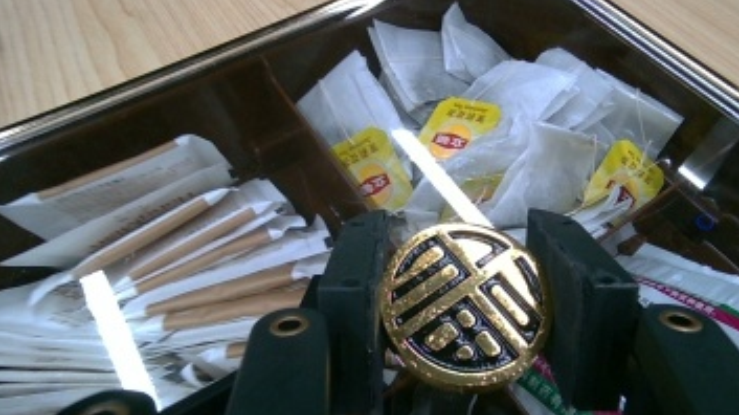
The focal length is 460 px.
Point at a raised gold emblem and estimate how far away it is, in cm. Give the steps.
Position in the image: (463, 304)
Endpoints: (463, 223), (463, 388)
Size in pixels = 388 - 223 = 165 px
True size ≈ 3.1 cm
Distance from the camera = focal length × true size / size in pixels = 460 × 3.1 / 165 = 8.6 cm
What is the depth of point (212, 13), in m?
0.271
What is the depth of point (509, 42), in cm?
21.7
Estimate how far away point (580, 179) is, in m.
0.165
